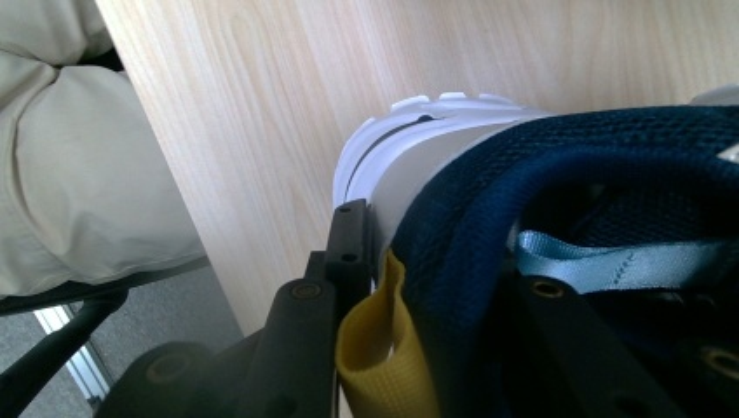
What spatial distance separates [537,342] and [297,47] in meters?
0.20

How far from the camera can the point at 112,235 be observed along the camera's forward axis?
322mm

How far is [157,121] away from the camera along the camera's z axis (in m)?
0.23

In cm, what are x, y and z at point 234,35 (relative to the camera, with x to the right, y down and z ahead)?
(-7.7, -9.9, 21.6)

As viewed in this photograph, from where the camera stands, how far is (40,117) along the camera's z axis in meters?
0.32

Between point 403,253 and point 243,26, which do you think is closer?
point 403,253

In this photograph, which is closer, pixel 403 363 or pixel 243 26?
pixel 403 363

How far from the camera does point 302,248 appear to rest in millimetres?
245

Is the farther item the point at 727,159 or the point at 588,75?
the point at 588,75

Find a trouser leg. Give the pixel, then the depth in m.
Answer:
[79,175], 0.309 m

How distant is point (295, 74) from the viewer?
0.722ft

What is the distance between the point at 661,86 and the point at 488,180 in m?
0.20

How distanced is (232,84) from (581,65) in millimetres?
200

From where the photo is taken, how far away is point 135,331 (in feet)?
3.45

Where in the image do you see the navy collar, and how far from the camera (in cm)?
(539, 164), 7.8 cm

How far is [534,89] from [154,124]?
0.23m

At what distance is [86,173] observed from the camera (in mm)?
309

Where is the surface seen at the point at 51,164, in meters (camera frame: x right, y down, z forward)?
(-0.261, -0.036, 0.309)

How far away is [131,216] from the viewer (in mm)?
317
